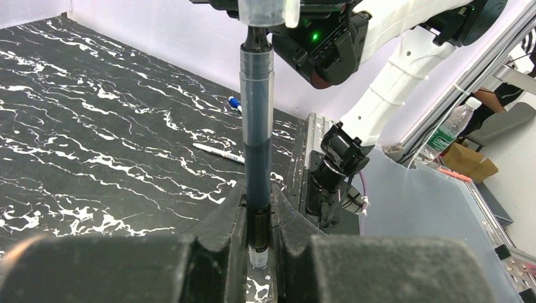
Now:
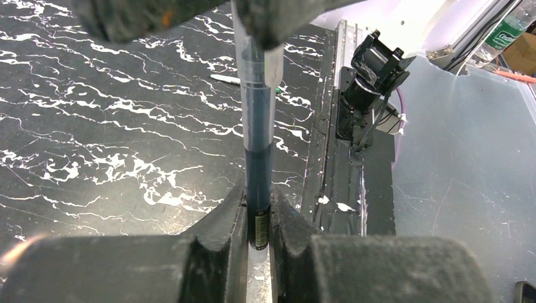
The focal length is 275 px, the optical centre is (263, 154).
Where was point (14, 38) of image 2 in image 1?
[7, 87]
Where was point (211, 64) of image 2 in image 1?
[194, 134]
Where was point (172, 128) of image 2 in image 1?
[148, 187]
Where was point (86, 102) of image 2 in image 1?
[65, 153]
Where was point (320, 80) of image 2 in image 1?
[292, 160]
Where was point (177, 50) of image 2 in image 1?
[164, 118]
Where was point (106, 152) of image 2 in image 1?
[75, 204]
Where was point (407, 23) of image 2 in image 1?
[362, 118]
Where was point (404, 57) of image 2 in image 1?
[362, 145]
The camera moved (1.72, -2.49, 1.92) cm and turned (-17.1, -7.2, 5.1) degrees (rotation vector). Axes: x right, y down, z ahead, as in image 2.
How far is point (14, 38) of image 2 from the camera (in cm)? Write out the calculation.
Match in image 1: (7, 87)
Lens distortion: small
Without the rotation = (7, 87) rotated by (17.1, 7.2, -5.1) degrees = (34, 26)
Disparity in x = 34 - 14 = 20 px
Pixels from centre = 34 - 263 = -229 px
Depth = (focal length × move right - pixels from centre × move ahead) / disparity = (275 × 1.72 - (-229) × 1.92) / 20 = (473 - (-439.68)) / 20 = 912.68 / 20 = 45.6 cm
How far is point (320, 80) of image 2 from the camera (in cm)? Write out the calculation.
Match in image 1: (292, 160)
Lens distortion: small
Without the rotation = (292, 160) rotated by (17.1, 7.2, -5.1) degrees = (326, 71)
Disparity in y = 71 - 80 = -9 px, too small to triangulate
Depth by eye ≈ 56.5 cm
